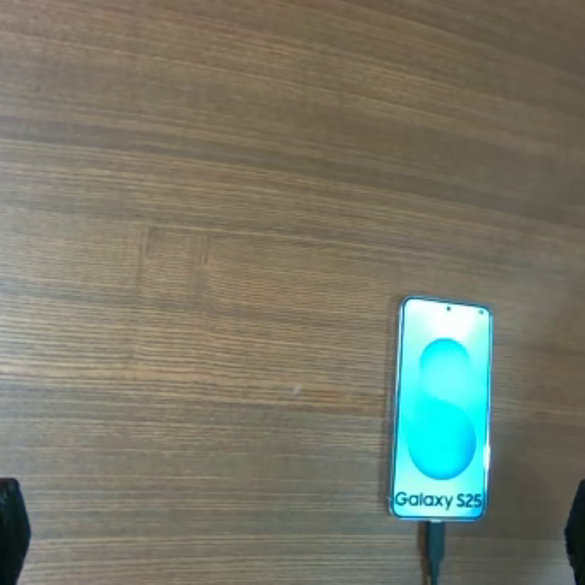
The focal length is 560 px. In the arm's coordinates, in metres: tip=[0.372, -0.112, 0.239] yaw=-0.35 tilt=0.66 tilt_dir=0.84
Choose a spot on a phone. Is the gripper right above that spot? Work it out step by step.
Phone: pixel (444, 341)
Going straight down, the gripper lands at: (183, 427)
Error right in the picture ≈ 0.172 m
Error up in the picture ≈ 0.057 m
Picture right, in the arm's axes = (cos(yaw), sin(yaw)) = (cos(-0.35), sin(-0.35)) = (0.939, -0.343)
Picture up, in the arm's axes = (-sin(yaw), cos(yaw)) = (0.343, 0.939)
Move = error right × picture right + error up × picture up = 0.172 × (0.939, -0.343) + 0.057 × (0.343, 0.939) = (0.181, -0.005) m
New position = tip + move = (0.372, -0.112) + (0.181, -0.005) = (0.553, -0.117) m
Length of the move = √(0.181² + (-0.005)²) = 0.181 m
Lined up (within 0.02 m)? 0.181 ≥ 0.02, so no
